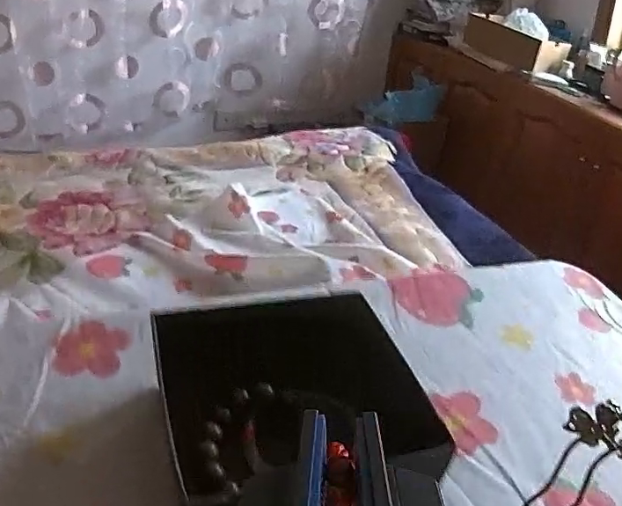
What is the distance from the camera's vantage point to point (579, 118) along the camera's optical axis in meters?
1.44

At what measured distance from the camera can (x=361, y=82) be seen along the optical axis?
2.24 m

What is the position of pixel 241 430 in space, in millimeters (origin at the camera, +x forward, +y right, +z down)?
(288, -39, 98)

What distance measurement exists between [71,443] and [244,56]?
6.366ft

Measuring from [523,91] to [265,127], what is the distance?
3.410 feet

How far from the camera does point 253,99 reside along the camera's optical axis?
2111 mm

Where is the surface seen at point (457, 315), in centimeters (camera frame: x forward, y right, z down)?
(41.9, 11.7, 4.9)

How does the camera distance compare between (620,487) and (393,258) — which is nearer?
(620,487)

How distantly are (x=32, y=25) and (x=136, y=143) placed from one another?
2.077ft

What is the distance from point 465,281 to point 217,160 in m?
0.95

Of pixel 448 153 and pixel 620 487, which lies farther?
pixel 448 153

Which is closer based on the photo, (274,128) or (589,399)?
(589,399)

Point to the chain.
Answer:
(587, 477)

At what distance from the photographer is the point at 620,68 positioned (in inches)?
57.69

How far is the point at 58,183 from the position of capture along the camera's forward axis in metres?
1.14

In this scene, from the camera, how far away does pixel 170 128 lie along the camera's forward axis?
2047 millimetres

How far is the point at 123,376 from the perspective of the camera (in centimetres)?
32.4

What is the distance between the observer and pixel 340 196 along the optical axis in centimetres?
121.0
